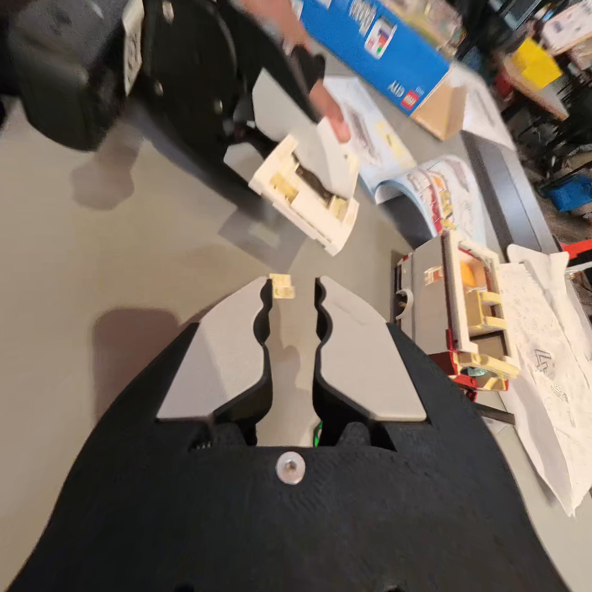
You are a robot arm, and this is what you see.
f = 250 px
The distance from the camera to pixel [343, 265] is 10 inches.
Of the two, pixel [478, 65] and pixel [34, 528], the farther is pixel [478, 65].
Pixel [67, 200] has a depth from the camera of 7 inches.
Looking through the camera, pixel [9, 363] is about 5 inches away.
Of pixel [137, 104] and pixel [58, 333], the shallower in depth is pixel [58, 333].
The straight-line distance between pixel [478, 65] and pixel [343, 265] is 101 inches.
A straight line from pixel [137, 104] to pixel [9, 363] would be 9 inches long.
